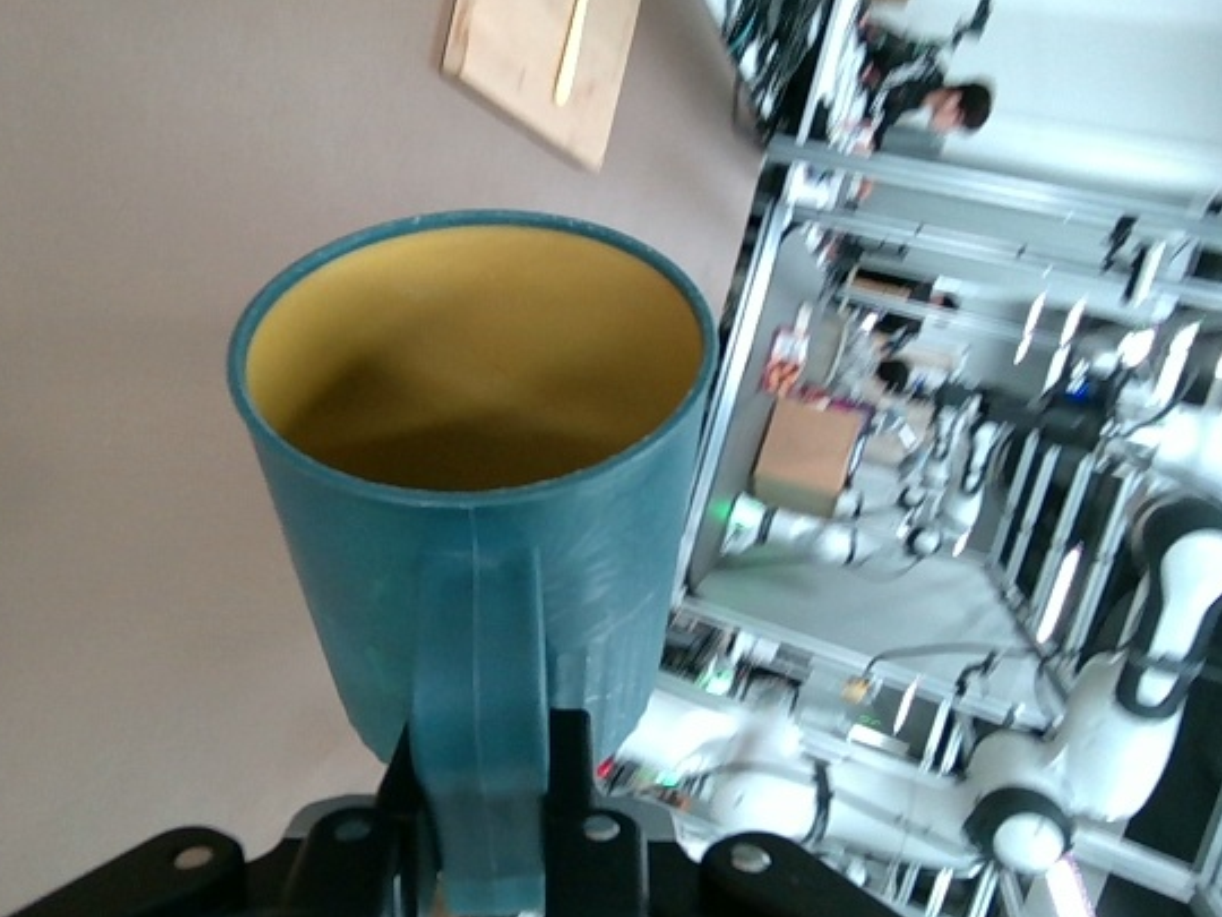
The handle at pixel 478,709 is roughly 1.7 cm across.
